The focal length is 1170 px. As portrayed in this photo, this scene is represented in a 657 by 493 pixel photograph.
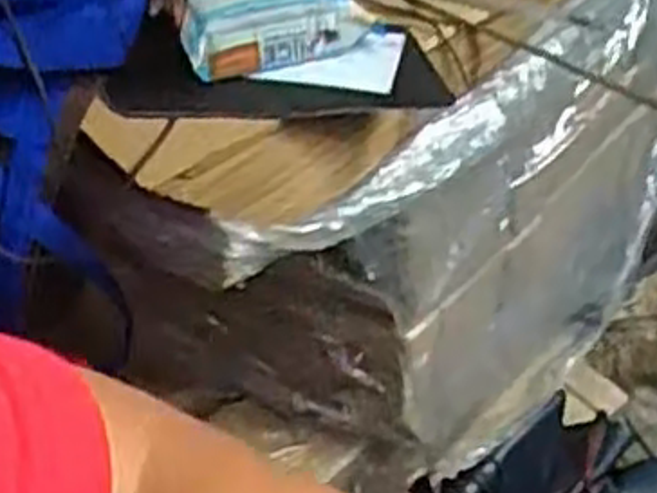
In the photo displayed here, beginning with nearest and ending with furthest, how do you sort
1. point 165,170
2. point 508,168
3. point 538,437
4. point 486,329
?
point 165,170, point 508,168, point 486,329, point 538,437

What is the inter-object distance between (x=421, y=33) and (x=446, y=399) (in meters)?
0.233

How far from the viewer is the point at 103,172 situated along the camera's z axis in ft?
1.660

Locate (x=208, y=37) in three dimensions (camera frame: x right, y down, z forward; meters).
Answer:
(-0.051, -0.089, 0.498)

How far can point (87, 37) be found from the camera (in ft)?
1.672

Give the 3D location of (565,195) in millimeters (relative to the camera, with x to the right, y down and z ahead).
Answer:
(144, -31, 705)

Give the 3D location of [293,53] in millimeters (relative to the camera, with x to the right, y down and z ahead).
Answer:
(-16, -86, 519)

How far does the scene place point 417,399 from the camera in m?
0.647

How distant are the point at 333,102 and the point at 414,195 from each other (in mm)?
60

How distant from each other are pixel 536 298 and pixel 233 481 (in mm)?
500

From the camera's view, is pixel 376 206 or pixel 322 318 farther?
pixel 322 318

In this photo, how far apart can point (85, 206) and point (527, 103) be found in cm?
22.5

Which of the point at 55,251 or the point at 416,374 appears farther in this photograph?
the point at 416,374

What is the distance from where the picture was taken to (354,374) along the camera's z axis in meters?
0.644

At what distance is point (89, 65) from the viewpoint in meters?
0.518

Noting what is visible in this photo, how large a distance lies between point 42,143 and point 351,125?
13.5cm

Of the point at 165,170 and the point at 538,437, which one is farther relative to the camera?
the point at 538,437

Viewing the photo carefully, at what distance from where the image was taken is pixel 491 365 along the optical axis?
2.315 ft

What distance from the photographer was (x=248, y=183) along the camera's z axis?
506mm

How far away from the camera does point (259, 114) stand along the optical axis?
1.667ft

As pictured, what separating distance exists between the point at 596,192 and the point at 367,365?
200 mm

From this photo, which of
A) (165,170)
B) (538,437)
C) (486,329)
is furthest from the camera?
(538,437)

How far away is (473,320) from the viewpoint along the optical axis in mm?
668
